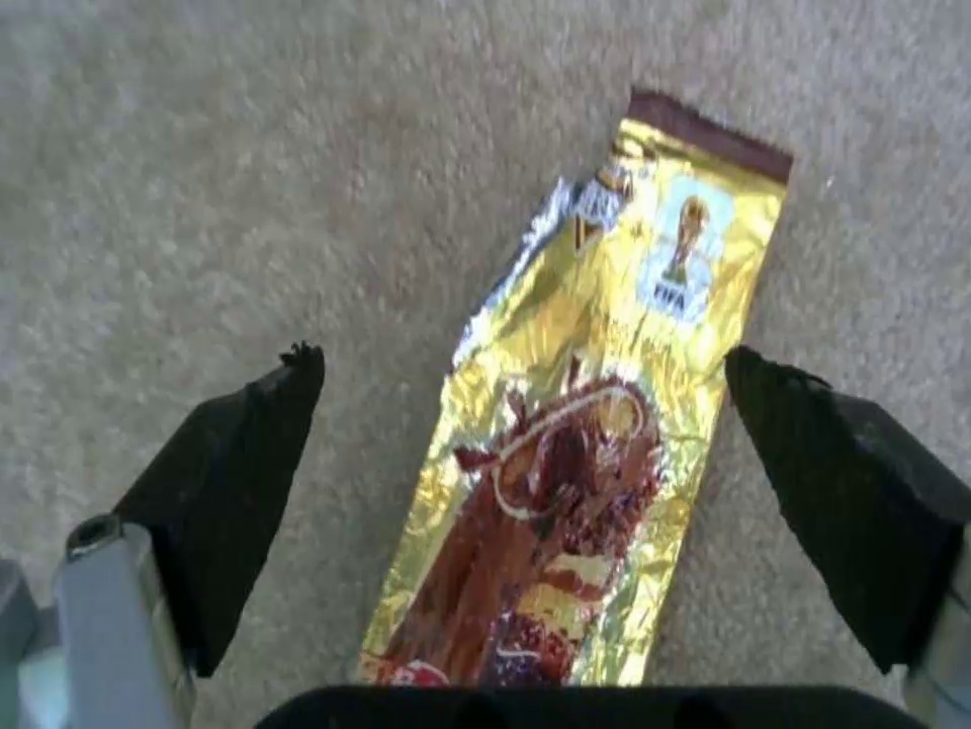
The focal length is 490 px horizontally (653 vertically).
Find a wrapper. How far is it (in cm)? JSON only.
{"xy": [585, 388], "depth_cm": 13.1}
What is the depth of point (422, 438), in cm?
14.0
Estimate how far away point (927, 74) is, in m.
0.164
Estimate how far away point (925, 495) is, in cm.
7.1
